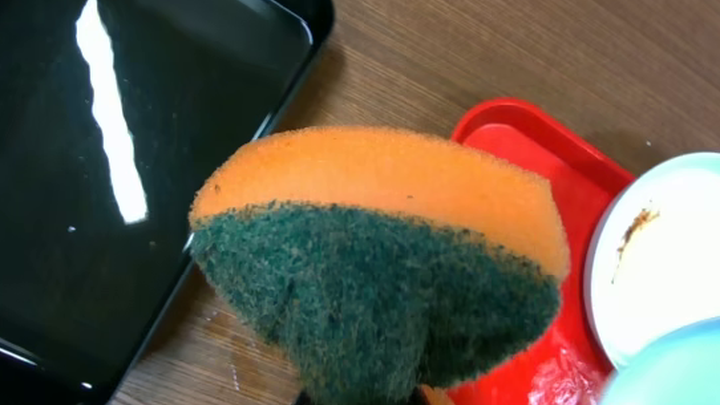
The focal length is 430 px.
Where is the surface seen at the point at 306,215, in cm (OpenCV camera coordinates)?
(-0.8, 0.2, 6.1)

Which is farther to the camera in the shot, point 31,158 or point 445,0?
point 445,0

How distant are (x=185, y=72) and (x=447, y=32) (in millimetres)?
180

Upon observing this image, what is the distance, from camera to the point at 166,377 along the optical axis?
24.5 centimetres

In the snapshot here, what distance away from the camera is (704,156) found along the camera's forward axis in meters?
0.30

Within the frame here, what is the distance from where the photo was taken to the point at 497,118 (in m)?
0.30

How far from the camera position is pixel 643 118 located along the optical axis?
345 millimetres

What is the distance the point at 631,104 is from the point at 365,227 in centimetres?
36.7

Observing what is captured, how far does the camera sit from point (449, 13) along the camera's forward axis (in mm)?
315

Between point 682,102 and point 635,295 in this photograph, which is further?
point 682,102

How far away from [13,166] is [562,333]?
14.20 inches

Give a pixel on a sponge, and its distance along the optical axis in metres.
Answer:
(377, 270), 0.062 metres

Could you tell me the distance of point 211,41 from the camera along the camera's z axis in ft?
0.88

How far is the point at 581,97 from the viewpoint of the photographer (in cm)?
33.3

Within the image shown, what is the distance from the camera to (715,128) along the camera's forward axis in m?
0.36

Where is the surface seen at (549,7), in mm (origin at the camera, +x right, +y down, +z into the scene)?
(147, -151, 336)

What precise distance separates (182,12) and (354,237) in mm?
262

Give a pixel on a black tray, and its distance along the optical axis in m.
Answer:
[47, 243], 0.236 m
